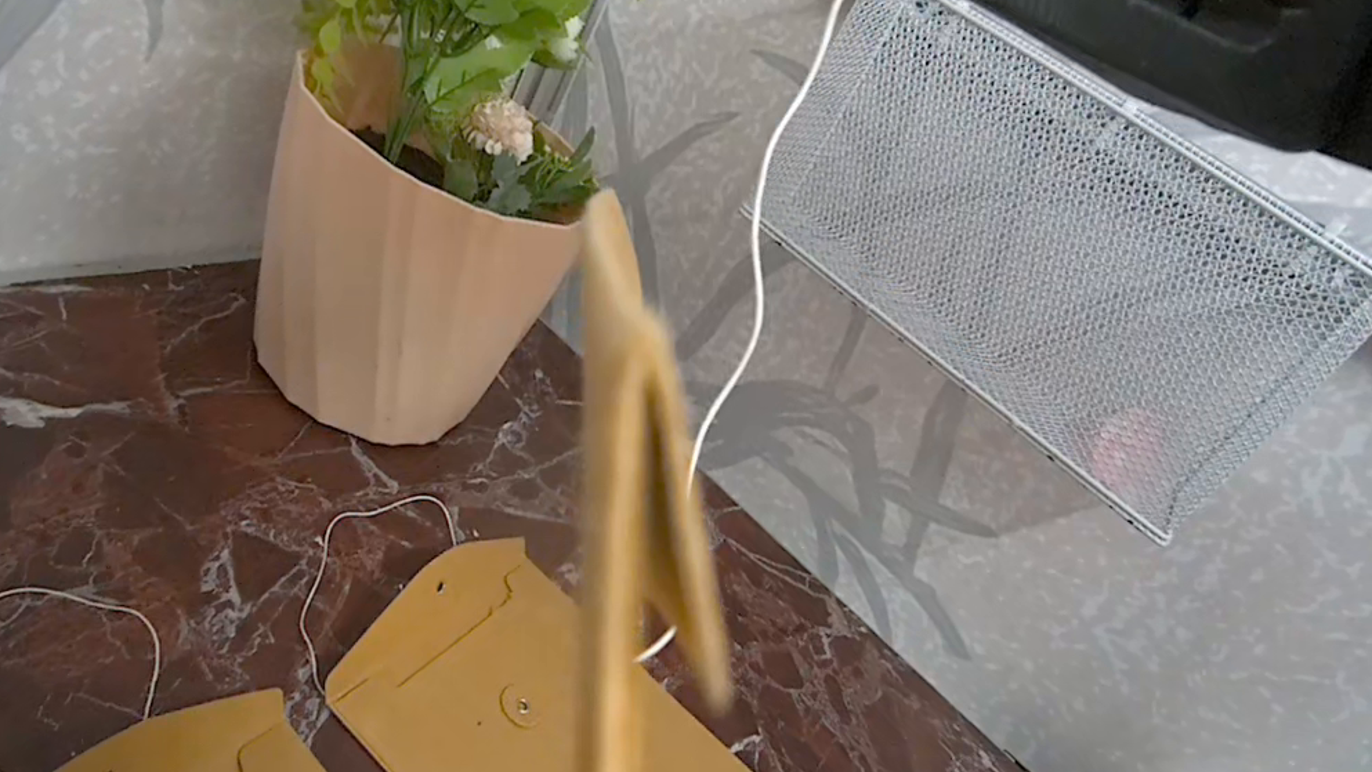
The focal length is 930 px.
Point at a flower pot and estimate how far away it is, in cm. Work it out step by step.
Location: (402, 281)
Opposite edges: (267, 213), (506, 358)
Span in pixels = √((506 − 267)² + (358 − 213)²) = 280 px
Physical span ≈ 16.2 cm
Distance = focal length × physical span / span in pixels = 930 × 16.2 / 280 = 53.8 cm
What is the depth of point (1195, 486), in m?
0.56
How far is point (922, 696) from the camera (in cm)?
68.3
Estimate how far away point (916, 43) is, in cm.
65.0
